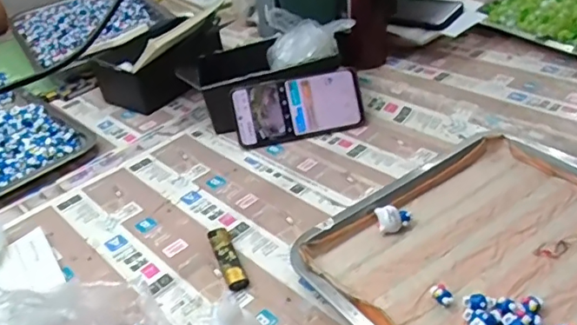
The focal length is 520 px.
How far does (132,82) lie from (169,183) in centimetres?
19.3

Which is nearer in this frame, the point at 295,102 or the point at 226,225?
the point at 226,225

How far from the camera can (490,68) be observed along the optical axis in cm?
70.1

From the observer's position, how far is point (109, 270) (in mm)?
509

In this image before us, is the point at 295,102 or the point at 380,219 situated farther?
the point at 295,102

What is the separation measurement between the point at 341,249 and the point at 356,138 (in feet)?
0.638

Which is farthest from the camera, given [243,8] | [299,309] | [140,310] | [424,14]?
[243,8]

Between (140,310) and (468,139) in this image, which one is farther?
(468,139)

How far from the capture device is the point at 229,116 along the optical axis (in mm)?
655

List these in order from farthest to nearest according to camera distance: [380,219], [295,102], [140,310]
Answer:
[295,102]
[380,219]
[140,310]

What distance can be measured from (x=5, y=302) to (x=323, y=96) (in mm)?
428

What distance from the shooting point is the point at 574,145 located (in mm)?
549

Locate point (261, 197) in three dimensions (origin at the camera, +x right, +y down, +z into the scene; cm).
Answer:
(-2.9, 3.9, 57.9)

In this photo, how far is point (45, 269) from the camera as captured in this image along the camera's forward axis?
51.4cm

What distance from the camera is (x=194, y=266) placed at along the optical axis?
0.503 m

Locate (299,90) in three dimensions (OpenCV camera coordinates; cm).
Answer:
(1.4, -9.0, 65.7)

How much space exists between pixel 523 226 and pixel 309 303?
219 millimetres

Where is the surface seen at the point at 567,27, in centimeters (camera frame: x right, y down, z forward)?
(36.6, -17.7, 68.5)

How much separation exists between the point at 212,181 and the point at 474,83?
0.359 m

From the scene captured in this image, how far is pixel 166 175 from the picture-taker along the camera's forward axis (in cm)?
62.8

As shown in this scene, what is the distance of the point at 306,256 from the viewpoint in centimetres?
47.2

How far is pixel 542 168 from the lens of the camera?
0.547m

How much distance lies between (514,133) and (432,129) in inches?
3.75
